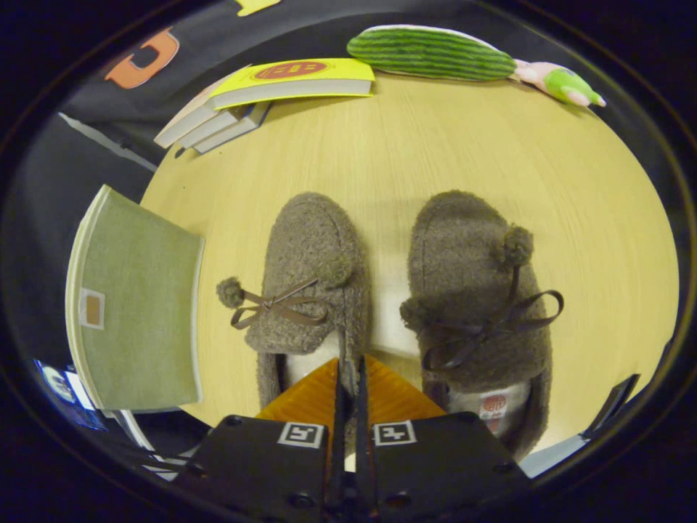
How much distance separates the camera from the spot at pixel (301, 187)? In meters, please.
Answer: 0.264 m
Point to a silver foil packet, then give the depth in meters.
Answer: not in frame
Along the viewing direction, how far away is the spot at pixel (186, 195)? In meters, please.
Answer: 0.376 m
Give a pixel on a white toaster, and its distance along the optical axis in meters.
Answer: no white toaster in this image
